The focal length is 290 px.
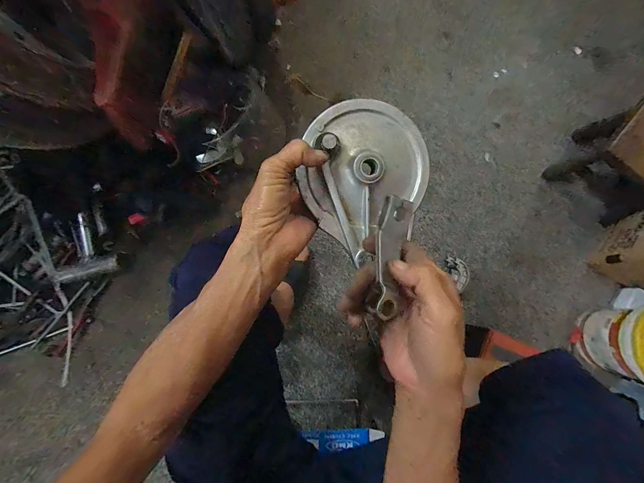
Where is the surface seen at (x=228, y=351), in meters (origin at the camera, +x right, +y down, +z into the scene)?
(-0.088, 0.104, 0.272)

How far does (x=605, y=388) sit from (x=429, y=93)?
2.924 feet

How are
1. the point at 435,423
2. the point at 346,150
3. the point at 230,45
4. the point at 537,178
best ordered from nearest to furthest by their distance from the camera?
the point at 435,423 → the point at 346,150 → the point at 230,45 → the point at 537,178

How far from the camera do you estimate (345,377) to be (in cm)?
70.6

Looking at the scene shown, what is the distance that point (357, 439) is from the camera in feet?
1.592

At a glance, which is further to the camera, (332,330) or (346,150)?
(332,330)

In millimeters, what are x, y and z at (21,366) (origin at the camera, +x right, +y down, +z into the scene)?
(-764, 318, 724)

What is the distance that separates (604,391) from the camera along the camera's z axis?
2.307 ft

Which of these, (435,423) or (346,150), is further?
(346,150)

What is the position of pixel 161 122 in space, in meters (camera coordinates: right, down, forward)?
(-0.370, -0.273, 0.654)

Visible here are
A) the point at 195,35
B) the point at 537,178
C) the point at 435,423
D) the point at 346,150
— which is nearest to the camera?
the point at 435,423

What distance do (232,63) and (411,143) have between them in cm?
65.7

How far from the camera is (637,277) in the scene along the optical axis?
71.2 cm

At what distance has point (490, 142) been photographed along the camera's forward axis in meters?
0.847

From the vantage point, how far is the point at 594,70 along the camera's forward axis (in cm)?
87.6

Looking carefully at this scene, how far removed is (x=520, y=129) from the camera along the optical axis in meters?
0.852

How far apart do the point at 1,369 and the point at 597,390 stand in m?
1.481

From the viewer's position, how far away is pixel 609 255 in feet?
2.464

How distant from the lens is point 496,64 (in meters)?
0.930

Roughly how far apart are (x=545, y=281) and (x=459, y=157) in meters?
0.403

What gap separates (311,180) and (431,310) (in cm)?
16.0

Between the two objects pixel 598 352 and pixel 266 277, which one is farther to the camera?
pixel 598 352

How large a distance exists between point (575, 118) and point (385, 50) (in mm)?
589
